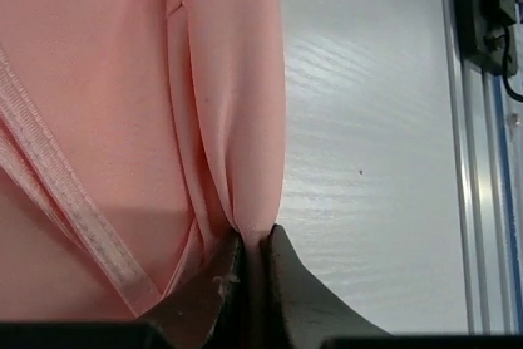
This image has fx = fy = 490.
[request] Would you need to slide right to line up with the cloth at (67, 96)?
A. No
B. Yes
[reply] A
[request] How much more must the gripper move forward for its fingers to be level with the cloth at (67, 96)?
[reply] 13 millimetres
